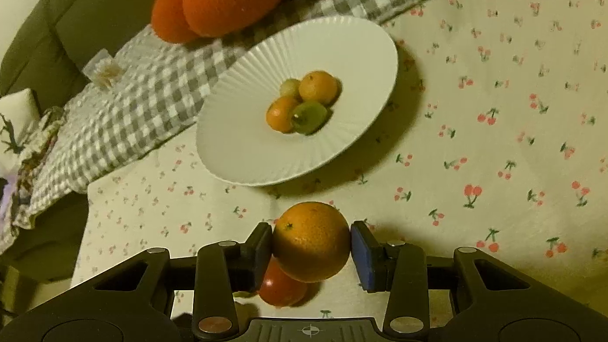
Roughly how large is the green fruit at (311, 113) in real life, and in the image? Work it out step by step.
True span ≈ 3.2 cm
Edge pixels: (294, 130), (321, 104)
Span in the image = √((321 − 294)² + (130 − 104)²) = 37 px
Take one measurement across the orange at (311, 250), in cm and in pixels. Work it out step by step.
True span ≈ 3.5 cm
Edge pixels: (311, 201), (311, 282)
Span in the image = 282 − 201 = 81 px
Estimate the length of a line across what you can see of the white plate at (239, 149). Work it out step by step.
True span ≈ 20.1 cm
Edge pixels: (204, 165), (388, 35)
Span in the image = √((388 − 204)² + (165 − 35)²) = 225 px
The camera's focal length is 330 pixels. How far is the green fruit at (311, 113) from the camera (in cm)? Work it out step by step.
Depth = focal length × true span ÷ span in the image = 330 × 3.2 ÷ 37 = 28.5 cm
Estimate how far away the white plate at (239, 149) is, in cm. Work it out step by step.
Depth = focal length × true span ÷ span in the image = 330 × 20.1 ÷ 225 = 29.5 cm
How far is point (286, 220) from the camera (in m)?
0.136
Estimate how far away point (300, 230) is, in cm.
12.9
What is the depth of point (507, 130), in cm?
20.3
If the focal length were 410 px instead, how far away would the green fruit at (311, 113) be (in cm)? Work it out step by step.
Depth = focal length × true span ÷ span in the image = 410 × 3.2 ÷ 37 = 35.5 cm
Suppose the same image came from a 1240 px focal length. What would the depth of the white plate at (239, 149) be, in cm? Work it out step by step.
Depth = focal length × true span ÷ span in the image = 1240 × 20.1 ÷ 225 = 110.8 cm
